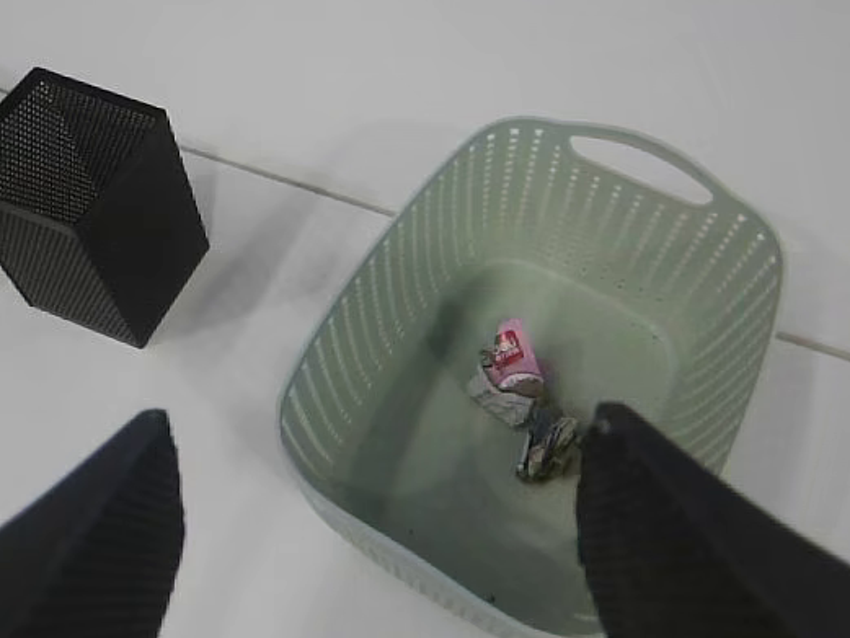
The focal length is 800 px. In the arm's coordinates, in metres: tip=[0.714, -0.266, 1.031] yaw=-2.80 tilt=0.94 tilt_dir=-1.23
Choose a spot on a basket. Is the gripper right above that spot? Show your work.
Basket: at (395, 310)
Where the gripper would land: (371, 614)
Offset right in the picture ≈ 0.014 m
Offset up in the picture ≈ 0.131 m
Picture right, in the arm's axes = (cos(yaw), sin(yaw)) = (cos(-2.80), sin(-2.80)) = (-0.942, -0.335)
Picture up, in the arm's axes = (-sin(yaw), cos(yaw)) = (0.335, -0.942)
Move = offset right × picture right + offset up × picture up = 0.014 × (-0.942, -0.335) + 0.131 × (0.335, -0.942) = (0.031, -0.128) m
Target = tip + move = (0.714, -0.266) + (0.031, -0.128) = (0.745, -0.394) m
Length of the move = √(0.031² + (-0.128)²) = 0.132 m
Lined up (within 0.02 m)? 0.132 ≥ 0.02, so no
